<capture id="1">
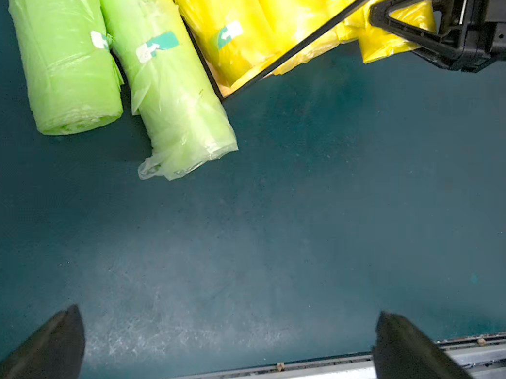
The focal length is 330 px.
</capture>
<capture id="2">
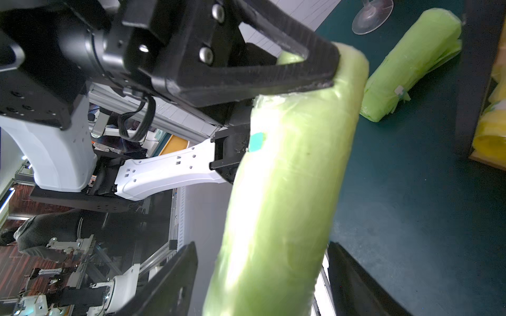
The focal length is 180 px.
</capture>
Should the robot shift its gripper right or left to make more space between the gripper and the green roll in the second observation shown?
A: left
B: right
A: left
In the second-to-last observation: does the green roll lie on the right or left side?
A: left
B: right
A: left
